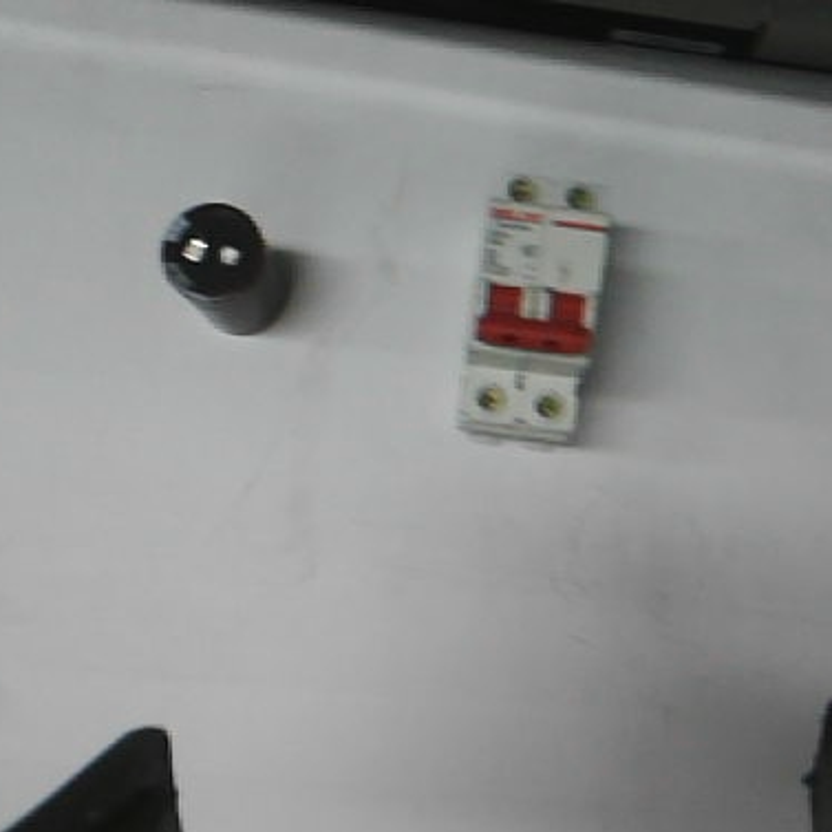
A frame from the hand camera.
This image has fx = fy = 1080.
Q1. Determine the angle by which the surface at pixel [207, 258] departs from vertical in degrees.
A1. 89

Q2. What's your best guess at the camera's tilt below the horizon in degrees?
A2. 80

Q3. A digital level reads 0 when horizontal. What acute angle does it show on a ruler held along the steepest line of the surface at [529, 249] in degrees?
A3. 4

